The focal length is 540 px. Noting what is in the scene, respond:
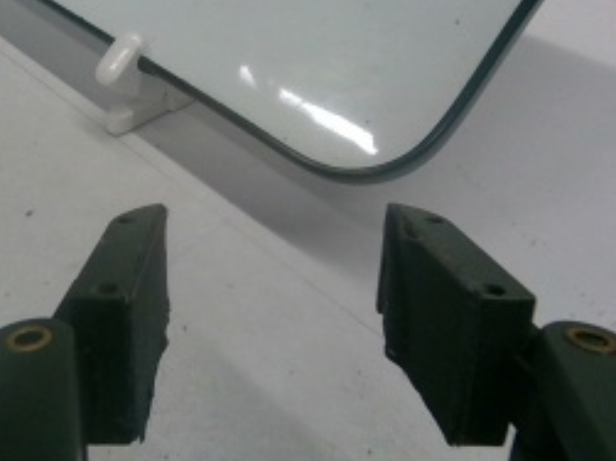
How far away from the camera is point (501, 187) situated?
220 millimetres

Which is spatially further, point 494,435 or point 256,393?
point 256,393

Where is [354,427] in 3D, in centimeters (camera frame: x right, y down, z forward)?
(1.2, 5.2, 14.6)

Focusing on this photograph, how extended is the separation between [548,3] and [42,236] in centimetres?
31.3

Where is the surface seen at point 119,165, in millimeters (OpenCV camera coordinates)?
(-73, -25, 197)

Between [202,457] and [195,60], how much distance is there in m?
0.130

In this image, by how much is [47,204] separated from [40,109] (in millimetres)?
58

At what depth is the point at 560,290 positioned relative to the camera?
0.621 feet

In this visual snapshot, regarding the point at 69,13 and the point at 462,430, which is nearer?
the point at 462,430

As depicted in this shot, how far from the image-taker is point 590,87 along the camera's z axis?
277 millimetres

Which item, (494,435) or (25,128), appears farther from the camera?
(25,128)

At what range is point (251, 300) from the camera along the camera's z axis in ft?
0.548

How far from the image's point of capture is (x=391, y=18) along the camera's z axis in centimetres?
16.6

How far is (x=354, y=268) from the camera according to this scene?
7.16 inches

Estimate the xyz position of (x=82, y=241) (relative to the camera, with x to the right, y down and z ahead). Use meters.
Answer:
(-0.076, 0.004, 0.171)

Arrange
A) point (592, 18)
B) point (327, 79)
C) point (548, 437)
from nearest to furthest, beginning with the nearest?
point (548, 437)
point (327, 79)
point (592, 18)

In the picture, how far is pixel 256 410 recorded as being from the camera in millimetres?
144

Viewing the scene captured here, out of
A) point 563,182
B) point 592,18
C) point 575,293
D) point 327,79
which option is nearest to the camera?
point 327,79

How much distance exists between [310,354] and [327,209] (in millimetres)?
59

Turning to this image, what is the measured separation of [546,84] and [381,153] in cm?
15.3

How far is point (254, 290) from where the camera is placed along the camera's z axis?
0.556ft

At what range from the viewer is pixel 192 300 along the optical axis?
16.3cm

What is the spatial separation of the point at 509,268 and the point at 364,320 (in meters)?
0.057
